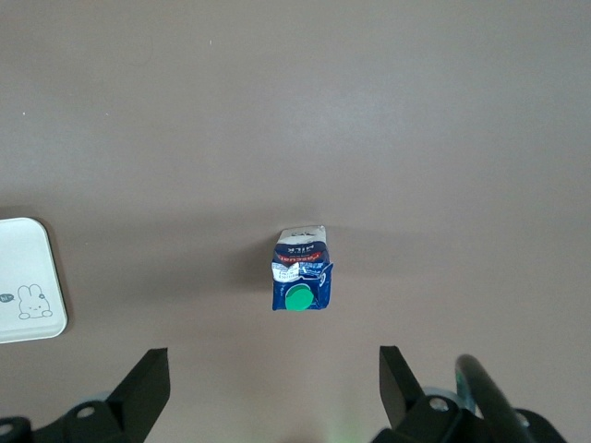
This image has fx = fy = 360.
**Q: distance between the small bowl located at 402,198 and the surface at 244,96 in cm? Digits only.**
Not in view.

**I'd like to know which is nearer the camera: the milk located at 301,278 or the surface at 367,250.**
milk located at 301,278

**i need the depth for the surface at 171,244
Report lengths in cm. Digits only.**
61.9

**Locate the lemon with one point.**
Not visible.

